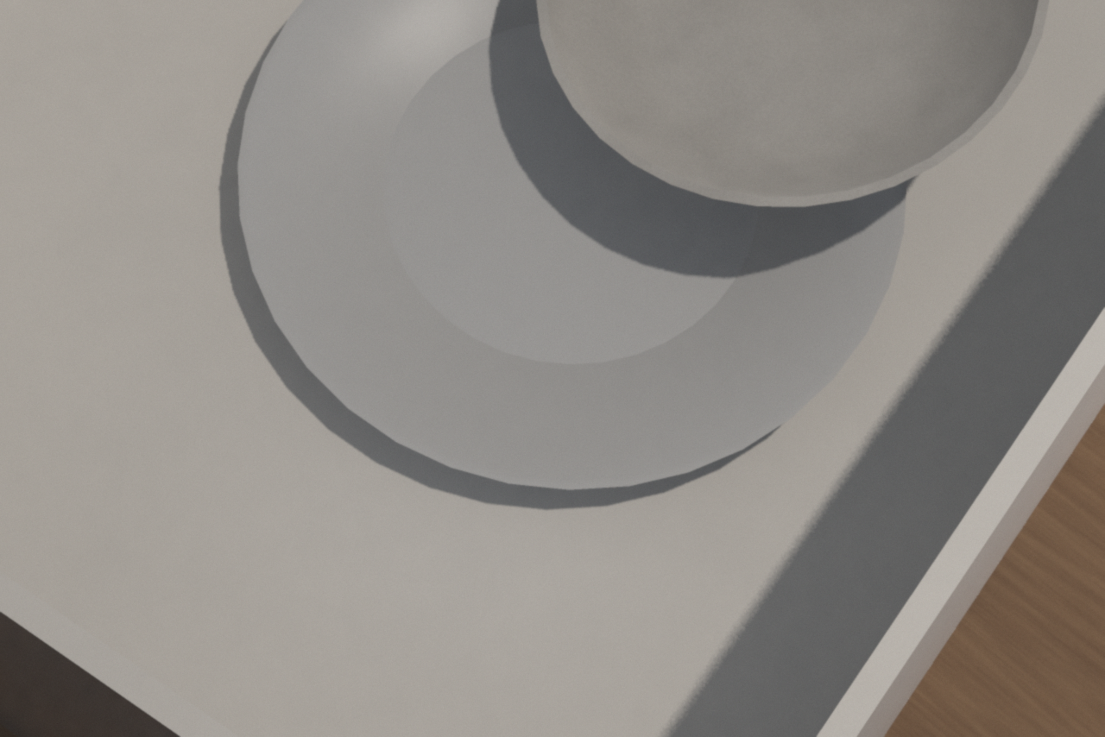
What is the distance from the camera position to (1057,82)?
914mm

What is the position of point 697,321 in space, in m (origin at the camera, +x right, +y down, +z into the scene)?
(0.042, -0.014, 0.879)

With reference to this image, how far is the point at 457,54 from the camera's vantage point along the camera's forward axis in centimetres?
90.7

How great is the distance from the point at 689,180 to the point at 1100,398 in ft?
0.418

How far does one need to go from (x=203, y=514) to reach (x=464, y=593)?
77 mm

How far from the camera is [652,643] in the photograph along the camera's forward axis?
2.784 ft

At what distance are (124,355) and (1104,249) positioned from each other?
28.6cm

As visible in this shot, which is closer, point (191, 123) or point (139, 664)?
point (139, 664)

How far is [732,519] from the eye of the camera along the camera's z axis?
0.862m

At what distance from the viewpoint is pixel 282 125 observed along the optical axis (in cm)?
88.7

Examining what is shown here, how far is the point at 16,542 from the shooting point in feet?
2.803

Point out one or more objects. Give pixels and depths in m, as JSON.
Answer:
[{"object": "plate", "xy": [528, 257], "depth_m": 0.885}]

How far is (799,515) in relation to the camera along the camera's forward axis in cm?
86.3

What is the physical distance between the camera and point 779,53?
0.890 meters

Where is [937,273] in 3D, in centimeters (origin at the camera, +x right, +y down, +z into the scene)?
(11.2, -2.8, 89.1)

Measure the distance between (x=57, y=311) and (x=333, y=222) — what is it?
83 mm
